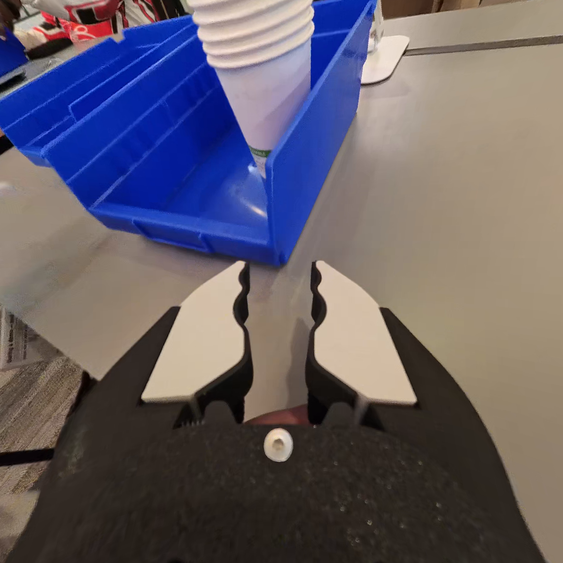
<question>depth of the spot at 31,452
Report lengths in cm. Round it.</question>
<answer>Along the camera's viewing axis, the spot at 31,452 is 59 centimetres out.</answer>
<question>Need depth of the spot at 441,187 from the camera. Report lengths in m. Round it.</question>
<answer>The spot at 441,187 appears at a camera distance of 0.22 metres.</answer>
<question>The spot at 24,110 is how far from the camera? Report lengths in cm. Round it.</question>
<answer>The camera sees the spot at 24,110 at a depth of 35 centimetres.</answer>
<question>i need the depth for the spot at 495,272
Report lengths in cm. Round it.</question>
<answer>The distance between the lens and the spot at 495,272 is 17 centimetres.</answer>
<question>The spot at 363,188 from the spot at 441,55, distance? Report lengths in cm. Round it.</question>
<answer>The distance of the spot at 363,188 from the spot at 441,55 is about 30 centimetres.</answer>
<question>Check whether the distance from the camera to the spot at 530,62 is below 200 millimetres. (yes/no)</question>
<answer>No.</answer>
